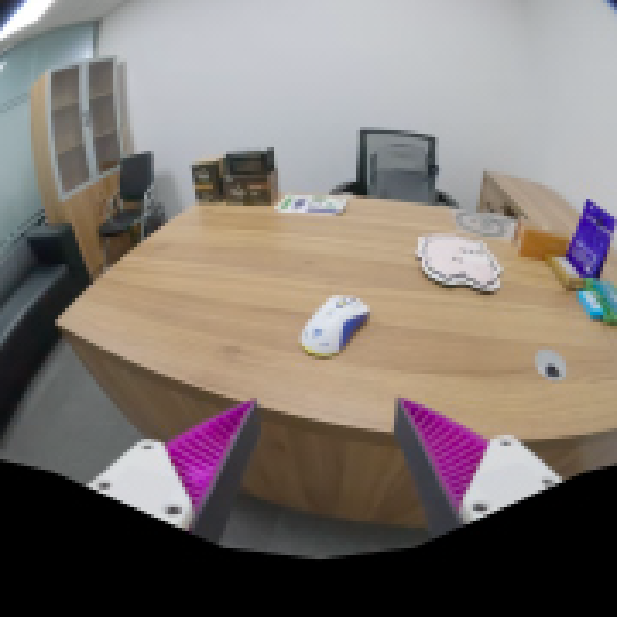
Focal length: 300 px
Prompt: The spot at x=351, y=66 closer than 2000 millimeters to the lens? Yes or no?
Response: Yes

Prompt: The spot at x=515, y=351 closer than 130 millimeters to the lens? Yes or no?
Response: No

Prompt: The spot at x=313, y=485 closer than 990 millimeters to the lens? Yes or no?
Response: Yes

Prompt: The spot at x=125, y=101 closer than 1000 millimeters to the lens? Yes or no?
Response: No

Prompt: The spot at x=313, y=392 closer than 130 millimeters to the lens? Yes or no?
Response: No

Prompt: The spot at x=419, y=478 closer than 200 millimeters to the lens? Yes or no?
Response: Yes

